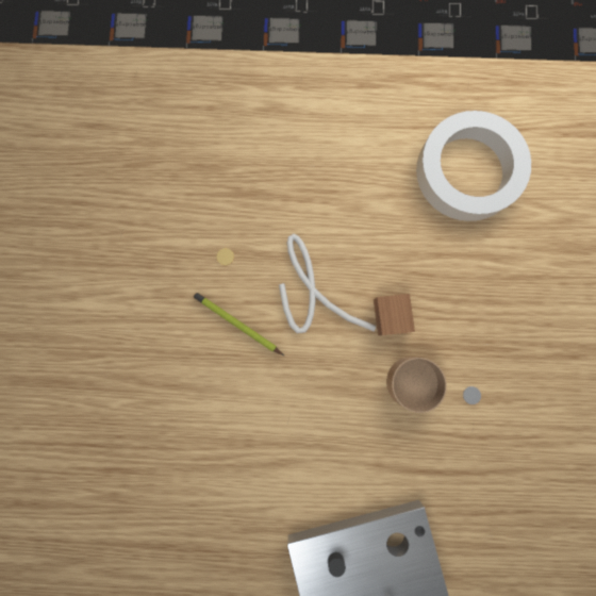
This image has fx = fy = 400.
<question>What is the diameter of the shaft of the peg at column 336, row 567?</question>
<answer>16 mm</answer>
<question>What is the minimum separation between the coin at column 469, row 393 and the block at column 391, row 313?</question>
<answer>80 mm</answer>
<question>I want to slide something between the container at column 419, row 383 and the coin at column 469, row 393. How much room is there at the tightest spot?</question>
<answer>27 mm</answer>
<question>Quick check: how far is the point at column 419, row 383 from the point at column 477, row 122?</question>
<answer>277 mm</answer>
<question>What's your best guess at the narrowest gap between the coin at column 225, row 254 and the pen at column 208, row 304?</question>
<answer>38 mm</answer>
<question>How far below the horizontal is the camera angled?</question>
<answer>83 degrees</answer>
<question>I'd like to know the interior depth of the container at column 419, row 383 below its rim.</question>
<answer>21 mm</answer>
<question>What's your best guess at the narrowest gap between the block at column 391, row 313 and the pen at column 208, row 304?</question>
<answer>99 mm</answer>
